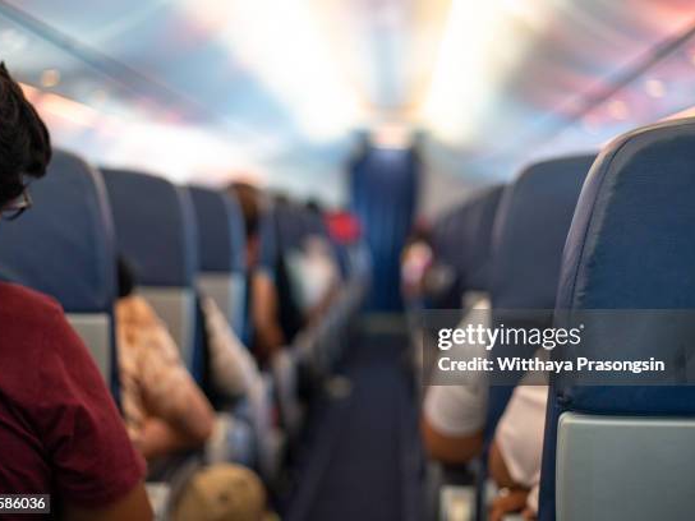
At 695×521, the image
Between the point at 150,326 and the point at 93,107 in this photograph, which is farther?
the point at 93,107

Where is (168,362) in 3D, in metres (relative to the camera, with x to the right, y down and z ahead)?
(-0.49, 0.27, 2.03)

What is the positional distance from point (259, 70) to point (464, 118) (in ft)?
9.19

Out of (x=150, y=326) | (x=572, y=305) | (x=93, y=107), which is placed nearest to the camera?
(x=572, y=305)

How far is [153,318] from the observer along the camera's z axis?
2.12 metres

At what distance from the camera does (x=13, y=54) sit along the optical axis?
2768 millimetres

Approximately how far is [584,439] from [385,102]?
9.05 meters

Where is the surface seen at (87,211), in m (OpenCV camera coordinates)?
(-0.55, -0.10, 1.58)

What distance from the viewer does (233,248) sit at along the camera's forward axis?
3.27 meters

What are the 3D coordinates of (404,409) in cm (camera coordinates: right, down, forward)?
(47, 124, 622)

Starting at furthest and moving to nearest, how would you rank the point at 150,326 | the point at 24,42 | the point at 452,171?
1. the point at 452,171
2. the point at 24,42
3. the point at 150,326

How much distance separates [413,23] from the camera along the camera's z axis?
213 inches

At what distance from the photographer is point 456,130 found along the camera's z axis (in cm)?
882

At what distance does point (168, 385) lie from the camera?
6.57 feet

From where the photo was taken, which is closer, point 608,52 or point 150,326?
point 150,326

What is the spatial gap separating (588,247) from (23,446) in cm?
87

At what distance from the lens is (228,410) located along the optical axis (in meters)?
2.88

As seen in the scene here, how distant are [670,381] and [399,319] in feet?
35.6

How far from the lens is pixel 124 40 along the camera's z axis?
3.57 meters

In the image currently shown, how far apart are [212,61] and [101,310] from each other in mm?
3603

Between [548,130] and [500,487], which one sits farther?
[548,130]

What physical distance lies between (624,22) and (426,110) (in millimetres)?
6832

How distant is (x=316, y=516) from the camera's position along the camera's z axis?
376cm
